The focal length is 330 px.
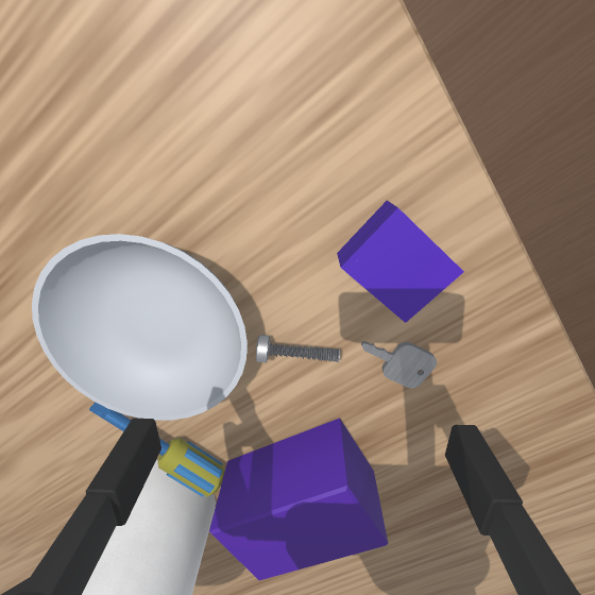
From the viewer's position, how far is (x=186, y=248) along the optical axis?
172mm

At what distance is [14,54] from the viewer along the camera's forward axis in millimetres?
140

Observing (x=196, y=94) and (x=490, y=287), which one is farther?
(x=490, y=287)

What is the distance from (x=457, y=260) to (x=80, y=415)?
253 mm

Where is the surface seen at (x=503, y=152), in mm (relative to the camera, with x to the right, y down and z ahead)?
(465, -328, 749)

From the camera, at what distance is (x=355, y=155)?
0.495 feet

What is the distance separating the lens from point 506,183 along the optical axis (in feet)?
2.544

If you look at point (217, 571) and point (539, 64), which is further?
point (539, 64)

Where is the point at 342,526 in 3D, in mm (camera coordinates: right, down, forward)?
(25, 126, 182)

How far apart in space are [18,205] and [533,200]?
3.139 feet

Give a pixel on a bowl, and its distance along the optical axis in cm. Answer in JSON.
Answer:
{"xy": [139, 326], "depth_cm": 18.7}

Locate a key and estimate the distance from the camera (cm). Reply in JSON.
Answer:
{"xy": [404, 362], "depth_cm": 19.2}

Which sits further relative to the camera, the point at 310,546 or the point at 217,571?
the point at 217,571

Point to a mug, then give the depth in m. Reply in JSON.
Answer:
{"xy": [156, 542], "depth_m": 0.193}

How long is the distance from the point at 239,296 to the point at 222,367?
40mm

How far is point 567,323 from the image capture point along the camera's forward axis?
918mm

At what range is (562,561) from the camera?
0.884ft

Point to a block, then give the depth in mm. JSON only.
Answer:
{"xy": [397, 262], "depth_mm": 148}

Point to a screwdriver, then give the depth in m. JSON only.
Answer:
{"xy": [177, 458], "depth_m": 0.210}

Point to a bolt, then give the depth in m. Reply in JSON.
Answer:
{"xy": [273, 350], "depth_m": 0.184}

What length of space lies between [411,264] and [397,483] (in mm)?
176

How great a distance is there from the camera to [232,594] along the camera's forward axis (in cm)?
30.7

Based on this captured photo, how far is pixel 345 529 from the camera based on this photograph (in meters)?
0.183
